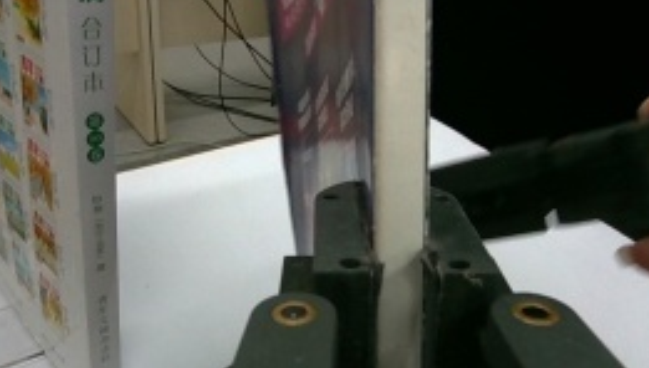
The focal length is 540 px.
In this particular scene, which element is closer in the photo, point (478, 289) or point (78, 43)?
point (478, 289)

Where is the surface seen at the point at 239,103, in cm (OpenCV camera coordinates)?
(-33.7, -32.4, 217.5)

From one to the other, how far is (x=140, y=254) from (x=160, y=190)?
3.26 inches

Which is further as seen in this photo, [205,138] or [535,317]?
[205,138]

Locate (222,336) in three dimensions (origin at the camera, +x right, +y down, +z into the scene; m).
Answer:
(-0.062, 0.093, 0.328)

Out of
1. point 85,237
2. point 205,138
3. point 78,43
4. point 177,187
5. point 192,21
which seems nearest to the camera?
point 78,43

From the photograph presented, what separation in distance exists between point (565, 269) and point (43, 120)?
37.5 centimetres

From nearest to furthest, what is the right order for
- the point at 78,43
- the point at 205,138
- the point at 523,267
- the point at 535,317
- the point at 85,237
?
the point at 535,317
the point at 78,43
the point at 85,237
the point at 523,267
the point at 205,138

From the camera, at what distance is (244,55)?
2.573 meters

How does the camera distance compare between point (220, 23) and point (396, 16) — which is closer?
point (396, 16)

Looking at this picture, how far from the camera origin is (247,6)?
1.764 metres

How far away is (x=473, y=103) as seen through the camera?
1.295m

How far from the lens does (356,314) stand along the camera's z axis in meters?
0.079

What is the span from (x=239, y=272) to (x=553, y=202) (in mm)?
272

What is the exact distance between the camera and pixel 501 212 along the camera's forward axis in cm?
14.9

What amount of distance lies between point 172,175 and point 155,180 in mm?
16

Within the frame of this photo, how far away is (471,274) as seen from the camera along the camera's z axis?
0.251 ft

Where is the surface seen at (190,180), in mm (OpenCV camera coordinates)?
(-116, -3, 470)

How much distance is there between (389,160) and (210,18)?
1.773 m

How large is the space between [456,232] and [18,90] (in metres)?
0.209

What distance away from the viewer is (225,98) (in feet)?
7.211

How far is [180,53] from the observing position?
98.82 inches

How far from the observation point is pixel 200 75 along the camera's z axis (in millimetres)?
2357
